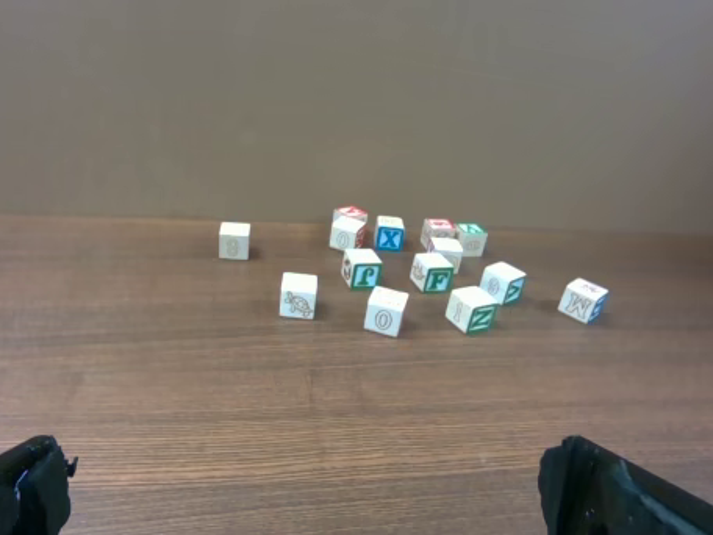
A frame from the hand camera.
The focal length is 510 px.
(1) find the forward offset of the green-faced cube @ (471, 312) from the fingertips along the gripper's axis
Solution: Around 32.0 centimeters forward.
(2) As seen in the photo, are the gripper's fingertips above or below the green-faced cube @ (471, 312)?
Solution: The gripper's fingertips appear below the green-faced cube @ (471, 312) in the photo.
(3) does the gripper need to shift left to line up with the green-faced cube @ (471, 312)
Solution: No.
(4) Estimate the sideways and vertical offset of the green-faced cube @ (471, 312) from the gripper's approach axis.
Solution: The gripper should go 13.8 centimeters right and 14.7 centimeters down.
